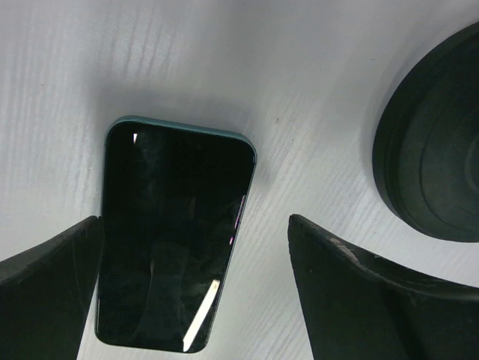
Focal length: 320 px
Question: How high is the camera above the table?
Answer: 15.1 cm

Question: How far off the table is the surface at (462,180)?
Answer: 1.8 cm

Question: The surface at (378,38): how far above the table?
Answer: 0.0 cm

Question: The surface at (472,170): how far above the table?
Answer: 1.8 cm

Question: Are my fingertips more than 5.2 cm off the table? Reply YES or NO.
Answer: NO

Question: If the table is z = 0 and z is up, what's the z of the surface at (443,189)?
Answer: 1.7 cm

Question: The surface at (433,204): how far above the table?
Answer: 1.5 cm

